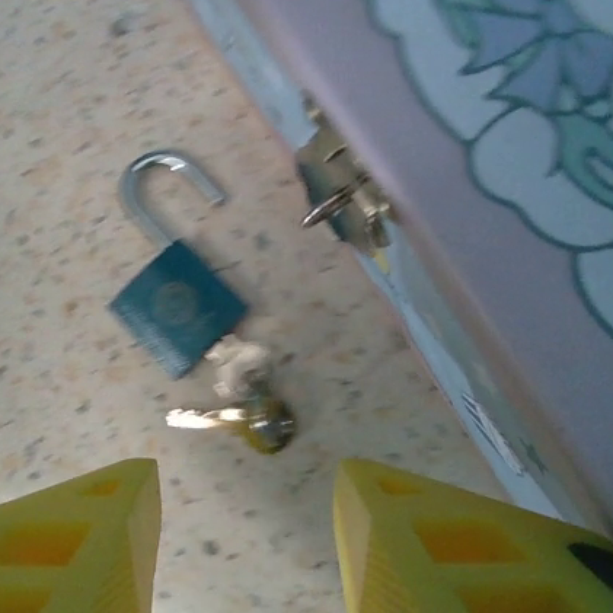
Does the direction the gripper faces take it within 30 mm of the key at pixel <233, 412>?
Yes
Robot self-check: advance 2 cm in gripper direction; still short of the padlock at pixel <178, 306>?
Yes
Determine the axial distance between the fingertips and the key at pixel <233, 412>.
4.0 cm
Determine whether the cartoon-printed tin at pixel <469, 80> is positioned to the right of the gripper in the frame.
Yes
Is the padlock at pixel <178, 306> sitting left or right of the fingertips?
Left
